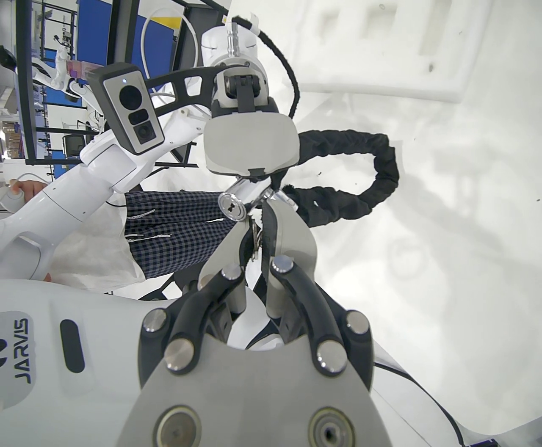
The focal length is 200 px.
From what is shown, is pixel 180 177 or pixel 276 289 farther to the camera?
pixel 180 177

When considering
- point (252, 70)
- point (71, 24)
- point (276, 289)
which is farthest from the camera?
point (71, 24)

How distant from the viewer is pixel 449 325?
0.984 ft

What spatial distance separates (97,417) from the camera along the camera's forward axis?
187 millimetres

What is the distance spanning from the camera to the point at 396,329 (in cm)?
35.6

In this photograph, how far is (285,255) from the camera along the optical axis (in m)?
0.096

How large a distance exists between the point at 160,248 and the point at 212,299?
772mm

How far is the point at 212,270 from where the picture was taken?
0.089 meters

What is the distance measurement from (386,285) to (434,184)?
0.195 m

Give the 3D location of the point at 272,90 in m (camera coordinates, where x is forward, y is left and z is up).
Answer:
(0.482, -0.018, 0.298)

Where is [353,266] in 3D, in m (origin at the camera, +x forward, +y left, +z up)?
(0.402, -0.181, -0.109)

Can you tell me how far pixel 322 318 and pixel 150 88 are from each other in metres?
0.223

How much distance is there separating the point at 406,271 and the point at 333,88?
35.2cm

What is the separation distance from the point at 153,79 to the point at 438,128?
0.381m

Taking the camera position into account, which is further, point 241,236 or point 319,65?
point 319,65

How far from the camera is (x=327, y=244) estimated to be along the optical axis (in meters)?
0.436

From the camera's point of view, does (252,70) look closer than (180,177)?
Yes

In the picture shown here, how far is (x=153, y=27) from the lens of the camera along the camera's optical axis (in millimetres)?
1378

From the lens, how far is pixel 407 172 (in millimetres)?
321

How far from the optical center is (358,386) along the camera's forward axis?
52 mm

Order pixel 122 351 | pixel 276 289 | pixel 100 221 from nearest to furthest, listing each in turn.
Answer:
pixel 276 289 < pixel 122 351 < pixel 100 221

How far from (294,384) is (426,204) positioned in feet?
1.192

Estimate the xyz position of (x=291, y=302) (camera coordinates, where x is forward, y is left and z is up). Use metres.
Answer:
(0.079, -0.011, -0.035)
